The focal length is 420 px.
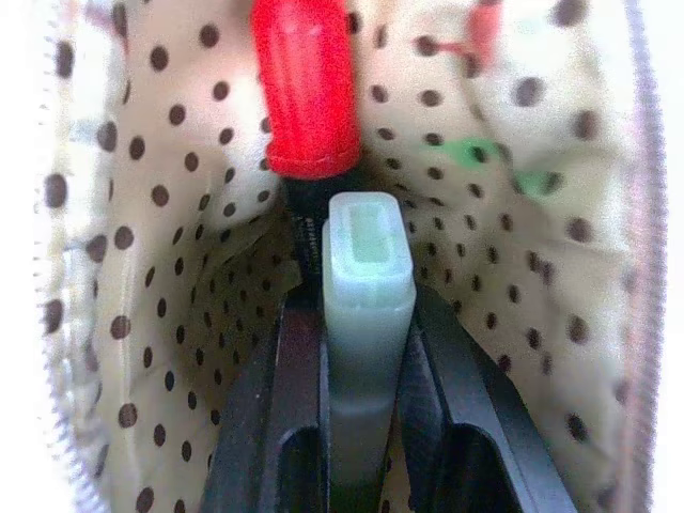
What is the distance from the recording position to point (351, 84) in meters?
0.08

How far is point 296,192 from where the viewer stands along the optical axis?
3.19 inches

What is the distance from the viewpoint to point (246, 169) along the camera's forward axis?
9.0 centimetres

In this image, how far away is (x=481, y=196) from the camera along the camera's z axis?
0.09 meters

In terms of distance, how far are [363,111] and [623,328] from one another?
0.06 metres

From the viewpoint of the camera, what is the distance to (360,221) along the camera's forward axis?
7.4cm

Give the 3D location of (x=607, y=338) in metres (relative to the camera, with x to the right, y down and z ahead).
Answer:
(0.040, 0.012, 0.061)

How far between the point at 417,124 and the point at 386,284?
0.111 ft

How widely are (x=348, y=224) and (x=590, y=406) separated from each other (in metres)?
0.05

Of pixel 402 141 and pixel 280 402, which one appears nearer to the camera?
pixel 280 402

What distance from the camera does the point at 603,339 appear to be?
62mm

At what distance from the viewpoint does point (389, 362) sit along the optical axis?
0.07m

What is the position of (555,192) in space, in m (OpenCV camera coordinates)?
(0.035, -0.010, 0.066)

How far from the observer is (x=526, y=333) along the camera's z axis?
0.08 meters

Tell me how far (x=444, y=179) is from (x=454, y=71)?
0.99 inches

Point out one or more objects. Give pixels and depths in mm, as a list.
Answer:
- red-capped marker (305, 91): 74 mm
